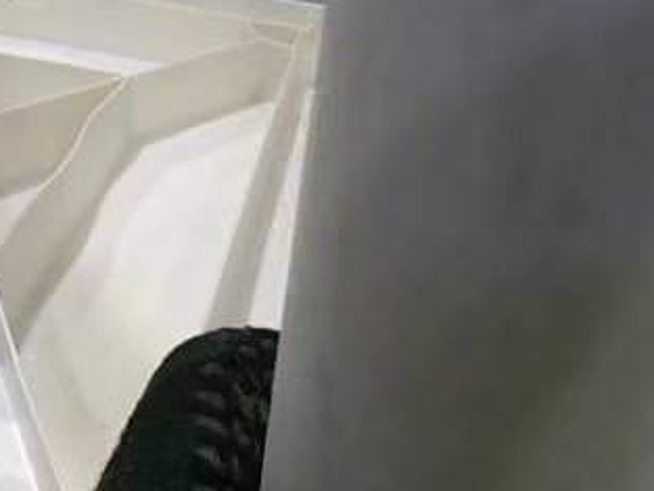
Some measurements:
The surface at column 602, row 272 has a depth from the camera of 5.4 cm.
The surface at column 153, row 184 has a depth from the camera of 33.2 cm.
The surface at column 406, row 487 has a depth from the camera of 5.1 cm.
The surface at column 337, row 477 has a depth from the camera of 5.3 cm.
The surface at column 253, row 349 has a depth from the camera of 7.7 cm.
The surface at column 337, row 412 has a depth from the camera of 5.3 cm.
